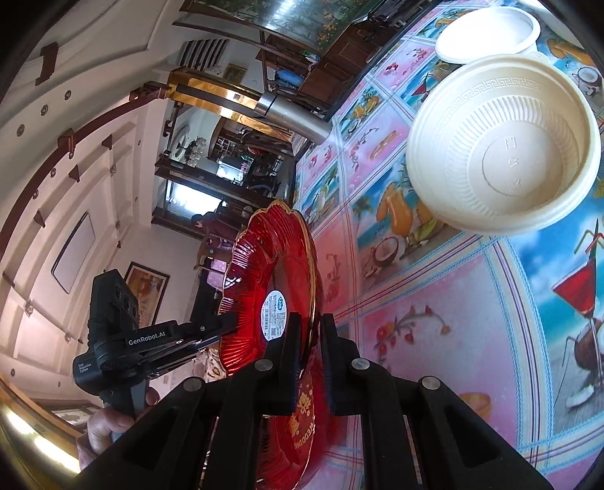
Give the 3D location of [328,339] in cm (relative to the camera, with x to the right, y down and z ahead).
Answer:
(0.9, 3.5, 9.6)

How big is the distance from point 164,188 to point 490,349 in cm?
557.7

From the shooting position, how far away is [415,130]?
139 millimetres

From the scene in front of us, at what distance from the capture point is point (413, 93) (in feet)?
0.791

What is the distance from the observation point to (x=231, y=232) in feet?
9.740

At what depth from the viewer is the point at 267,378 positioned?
0.072m

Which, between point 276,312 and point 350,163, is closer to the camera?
point 276,312

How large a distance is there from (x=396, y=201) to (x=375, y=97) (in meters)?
0.273

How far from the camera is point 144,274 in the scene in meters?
4.011

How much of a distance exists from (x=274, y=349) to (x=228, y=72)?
17.366 ft

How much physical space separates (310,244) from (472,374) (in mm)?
132

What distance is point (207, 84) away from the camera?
2.350m

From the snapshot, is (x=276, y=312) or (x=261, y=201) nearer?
(x=276, y=312)

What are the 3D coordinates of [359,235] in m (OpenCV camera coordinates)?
(0.059, -0.027, 0.261)

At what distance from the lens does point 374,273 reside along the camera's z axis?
21.9cm

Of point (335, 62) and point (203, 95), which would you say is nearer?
point (335, 62)

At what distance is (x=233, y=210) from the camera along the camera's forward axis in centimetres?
336.3

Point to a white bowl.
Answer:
(487, 32)
